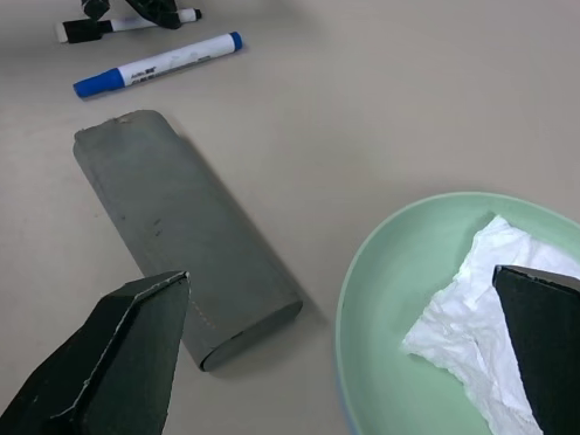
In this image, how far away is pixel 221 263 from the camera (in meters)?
0.236

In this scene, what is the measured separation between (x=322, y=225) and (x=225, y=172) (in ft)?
0.231

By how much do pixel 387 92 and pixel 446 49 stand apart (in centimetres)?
8.5

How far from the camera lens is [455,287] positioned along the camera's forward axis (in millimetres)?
255

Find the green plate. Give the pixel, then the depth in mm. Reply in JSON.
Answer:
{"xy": [387, 295], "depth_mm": 248}

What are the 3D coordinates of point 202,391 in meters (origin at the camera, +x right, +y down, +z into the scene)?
(-0.041, 0.081, 0.212)

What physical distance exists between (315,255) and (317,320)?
39mm

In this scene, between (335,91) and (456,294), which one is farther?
(335,91)

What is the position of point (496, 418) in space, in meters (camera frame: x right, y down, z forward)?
(0.100, 0.097, 0.219)

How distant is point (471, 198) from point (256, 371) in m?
0.160

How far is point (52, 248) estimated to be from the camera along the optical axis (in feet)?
0.807

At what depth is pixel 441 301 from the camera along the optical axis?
249mm

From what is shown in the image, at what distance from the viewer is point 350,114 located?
1.096 feet

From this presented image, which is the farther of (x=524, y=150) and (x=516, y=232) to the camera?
(x=524, y=150)

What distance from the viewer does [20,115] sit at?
0.296 m

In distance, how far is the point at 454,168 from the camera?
314 millimetres

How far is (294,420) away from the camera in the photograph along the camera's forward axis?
0.688ft
